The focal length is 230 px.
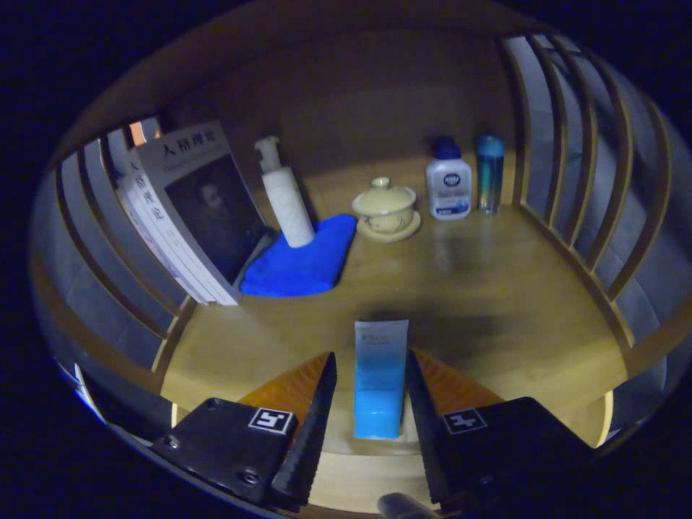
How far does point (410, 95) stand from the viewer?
208mm

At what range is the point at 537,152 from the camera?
0.184 meters

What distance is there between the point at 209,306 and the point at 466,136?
1.475 feet

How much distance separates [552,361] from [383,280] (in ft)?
0.643

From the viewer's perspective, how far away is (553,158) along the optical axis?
0.507 feet

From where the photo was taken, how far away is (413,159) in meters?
0.277

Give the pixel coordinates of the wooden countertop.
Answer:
[507,288]

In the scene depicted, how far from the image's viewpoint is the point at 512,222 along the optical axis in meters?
0.266

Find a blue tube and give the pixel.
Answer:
[380,378]

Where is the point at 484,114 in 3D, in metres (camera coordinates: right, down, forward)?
(0.172, -0.224, 0.205)

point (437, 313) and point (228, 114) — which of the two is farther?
point (228, 114)

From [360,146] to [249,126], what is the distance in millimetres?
167

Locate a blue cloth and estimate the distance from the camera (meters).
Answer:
(300, 263), 0.285 meters

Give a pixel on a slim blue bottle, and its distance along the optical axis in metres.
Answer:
[489, 173], 0.256 metres

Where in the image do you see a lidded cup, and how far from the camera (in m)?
(385, 209), 0.259 m

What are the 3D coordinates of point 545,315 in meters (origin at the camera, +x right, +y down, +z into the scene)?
(0.177, 0.058, 0.145)

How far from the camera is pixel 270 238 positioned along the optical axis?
14.53 inches

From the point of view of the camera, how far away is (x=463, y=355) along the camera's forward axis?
0.151m

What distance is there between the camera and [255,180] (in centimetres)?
32.0

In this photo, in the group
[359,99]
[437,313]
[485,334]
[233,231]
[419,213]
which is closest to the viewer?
[485,334]

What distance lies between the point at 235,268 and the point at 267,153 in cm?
17.8

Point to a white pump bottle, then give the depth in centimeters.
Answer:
(285,198), 29.3 centimeters

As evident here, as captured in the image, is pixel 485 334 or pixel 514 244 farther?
pixel 514 244
